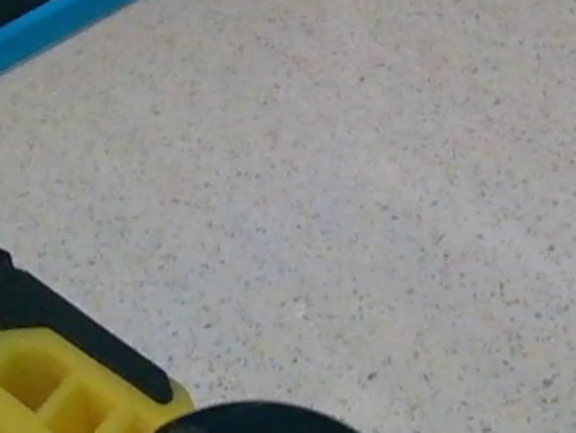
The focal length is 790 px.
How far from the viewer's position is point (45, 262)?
48.7cm

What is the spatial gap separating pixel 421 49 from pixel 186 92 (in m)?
0.172

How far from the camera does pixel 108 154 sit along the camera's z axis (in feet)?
1.783

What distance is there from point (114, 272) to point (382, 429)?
7.42 inches

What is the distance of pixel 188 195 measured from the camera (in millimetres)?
504

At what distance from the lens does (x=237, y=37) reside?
2.004 feet

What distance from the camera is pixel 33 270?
483 millimetres

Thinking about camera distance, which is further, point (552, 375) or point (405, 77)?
point (405, 77)

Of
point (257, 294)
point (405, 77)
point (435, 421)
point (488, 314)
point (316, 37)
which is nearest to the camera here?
point (435, 421)

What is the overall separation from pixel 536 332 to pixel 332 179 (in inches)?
6.28

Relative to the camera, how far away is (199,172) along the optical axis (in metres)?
0.517

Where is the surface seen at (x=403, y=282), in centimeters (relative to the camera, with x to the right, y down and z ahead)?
(6.3, 3.6, 43.3)

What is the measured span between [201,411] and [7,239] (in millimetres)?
419

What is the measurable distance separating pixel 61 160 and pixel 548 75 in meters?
0.336

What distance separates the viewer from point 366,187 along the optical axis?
0.485 meters

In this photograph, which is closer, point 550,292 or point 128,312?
point 550,292

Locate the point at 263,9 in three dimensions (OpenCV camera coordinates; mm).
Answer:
(-19, -166, 631)

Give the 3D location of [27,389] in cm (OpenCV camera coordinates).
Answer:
(-4.4, 3.0, 13.7)

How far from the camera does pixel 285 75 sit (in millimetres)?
569

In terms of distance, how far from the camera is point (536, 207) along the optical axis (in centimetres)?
45.3

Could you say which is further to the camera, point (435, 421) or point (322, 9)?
point (322, 9)

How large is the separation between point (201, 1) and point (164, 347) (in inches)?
13.04

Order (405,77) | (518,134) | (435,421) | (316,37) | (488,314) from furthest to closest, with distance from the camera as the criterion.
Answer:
(316,37)
(405,77)
(518,134)
(488,314)
(435,421)
